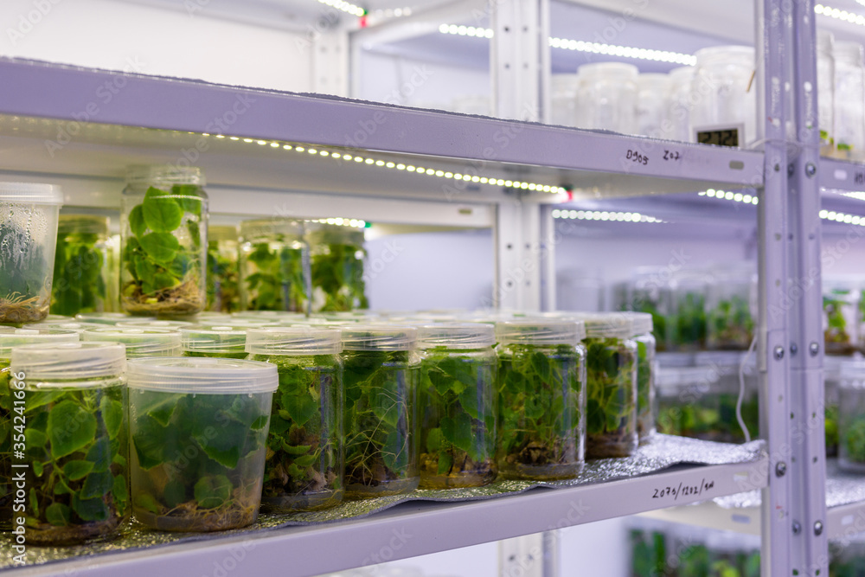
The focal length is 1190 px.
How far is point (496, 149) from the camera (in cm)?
96.2
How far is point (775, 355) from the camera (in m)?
1.180
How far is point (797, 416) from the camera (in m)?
1.204
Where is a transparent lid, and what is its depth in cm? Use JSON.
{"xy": [201, 375], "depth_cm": 83.9}
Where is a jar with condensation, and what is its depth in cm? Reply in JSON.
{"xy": [74, 439], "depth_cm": 80.9}
